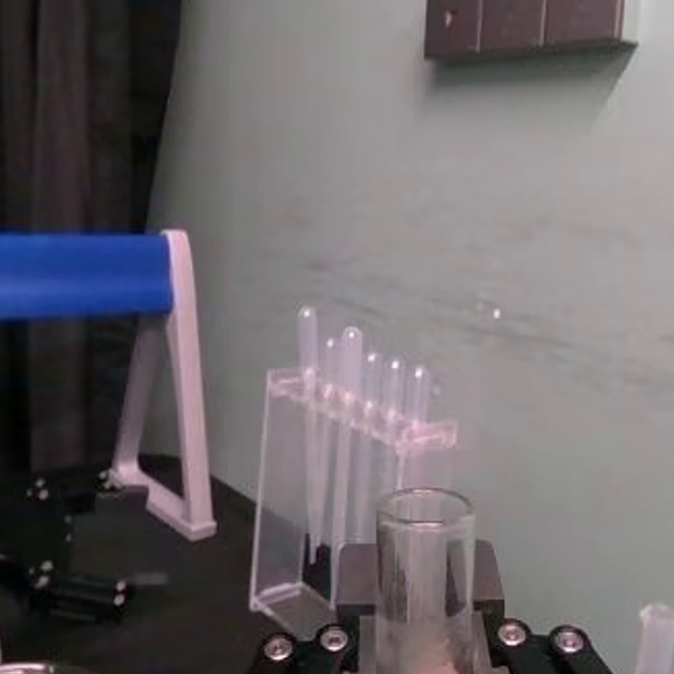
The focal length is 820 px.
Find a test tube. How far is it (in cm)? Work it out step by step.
Location: (439, 662)
Edge pixels: (378, 610), (471, 611)
Span in the image = sqrt((471 - 378)**2 + (611 - 610)**2) = 93 px
Real span ~ 1.7 cm
Depth = focal length * real span / span in the image = 820 * 1.7 / 93 = 15.0 cm
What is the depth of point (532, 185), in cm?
89.0
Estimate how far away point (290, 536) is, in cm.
63.7
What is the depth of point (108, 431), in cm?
103.5
